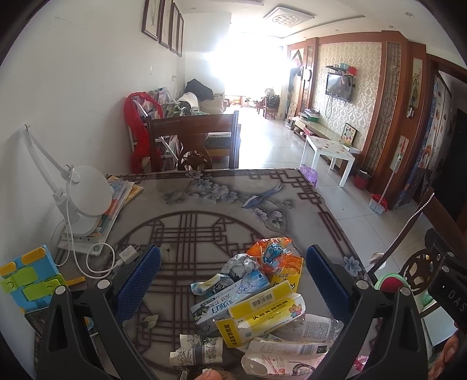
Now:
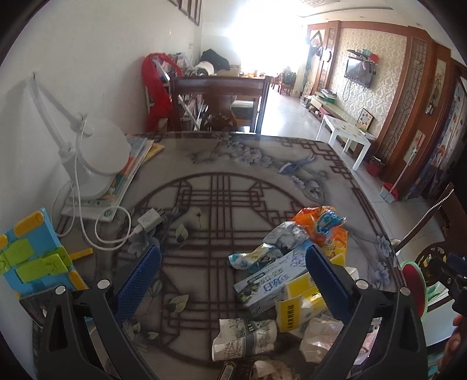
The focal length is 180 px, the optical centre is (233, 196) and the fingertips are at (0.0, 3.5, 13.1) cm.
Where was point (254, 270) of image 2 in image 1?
[209, 296]
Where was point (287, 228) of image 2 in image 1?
[238, 259]
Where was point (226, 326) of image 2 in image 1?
[184, 340]
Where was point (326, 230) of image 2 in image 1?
[270, 260]
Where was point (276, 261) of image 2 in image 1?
[226, 288]
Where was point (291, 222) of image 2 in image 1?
[243, 254]
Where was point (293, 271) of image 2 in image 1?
[237, 297]
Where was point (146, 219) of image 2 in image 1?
[125, 254]
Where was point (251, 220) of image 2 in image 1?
[212, 253]
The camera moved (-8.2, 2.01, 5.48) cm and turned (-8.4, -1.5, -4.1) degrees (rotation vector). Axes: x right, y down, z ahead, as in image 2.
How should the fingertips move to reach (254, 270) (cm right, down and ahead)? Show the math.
Same point in image 1: (209, 296)
Lens distortion: too large to triangulate
Depth ≈ 27.0 cm
Right of the camera ≈ 3.3 cm
Down from the camera ≈ 11.8 cm
From the fingertips = (right, down, depth) − fingertips = (3.3, 11.8, 27.0) − (0.0, 3.5, 13.1) = (3.3, 8.3, 13.9) cm
Between the fingers? no
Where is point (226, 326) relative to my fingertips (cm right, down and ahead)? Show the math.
Same point in image 1: (184, 340)
Lens distortion: too large to triangulate
Depth ≈ 20.3 cm
Right of the camera ≈ -1.0 cm
Down from the camera ≈ 18.1 cm
From the fingertips = (right, down, depth) − fingertips = (-1.0, 18.1, 20.3) − (0.0, 3.5, 13.1) = (-1.0, 14.6, 7.2) cm
Between the fingers? no
